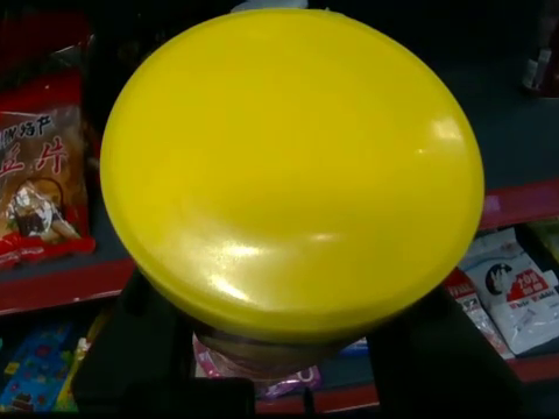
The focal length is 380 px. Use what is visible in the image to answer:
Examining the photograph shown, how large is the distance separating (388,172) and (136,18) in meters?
0.596

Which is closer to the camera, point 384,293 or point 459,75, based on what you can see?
point 384,293

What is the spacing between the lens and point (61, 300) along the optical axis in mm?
424

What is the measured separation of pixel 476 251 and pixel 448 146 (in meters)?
0.817

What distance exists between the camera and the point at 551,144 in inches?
18.16

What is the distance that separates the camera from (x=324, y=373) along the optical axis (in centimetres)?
69.9

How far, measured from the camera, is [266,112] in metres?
0.071

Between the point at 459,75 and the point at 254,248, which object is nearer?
the point at 254,248

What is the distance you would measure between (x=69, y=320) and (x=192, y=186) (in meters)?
0.961

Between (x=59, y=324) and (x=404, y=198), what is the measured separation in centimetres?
98.3

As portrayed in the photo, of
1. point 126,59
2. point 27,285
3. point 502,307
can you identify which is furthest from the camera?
point 502,307

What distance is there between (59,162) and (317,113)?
0.481 m

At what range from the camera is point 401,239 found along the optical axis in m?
0.064

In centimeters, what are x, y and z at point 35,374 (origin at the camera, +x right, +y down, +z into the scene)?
(-53.4, 36.1, 76.9)

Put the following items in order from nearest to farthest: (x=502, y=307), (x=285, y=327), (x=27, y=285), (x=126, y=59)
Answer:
(x=285, y=327) → (x=27, y=285) → (x=126, y=59) → (x=502, y=307)

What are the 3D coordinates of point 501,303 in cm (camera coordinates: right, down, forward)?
(40.6, 17.4, 73.5)

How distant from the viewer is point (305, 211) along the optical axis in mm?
63

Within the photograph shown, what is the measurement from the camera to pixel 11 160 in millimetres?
455

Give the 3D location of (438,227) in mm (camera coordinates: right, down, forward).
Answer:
(26, 3, 66)

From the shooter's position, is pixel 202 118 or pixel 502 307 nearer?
pixel 202 118

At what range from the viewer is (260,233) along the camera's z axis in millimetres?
61

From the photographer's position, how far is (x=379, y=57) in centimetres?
7.8

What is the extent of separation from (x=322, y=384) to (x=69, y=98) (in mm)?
627
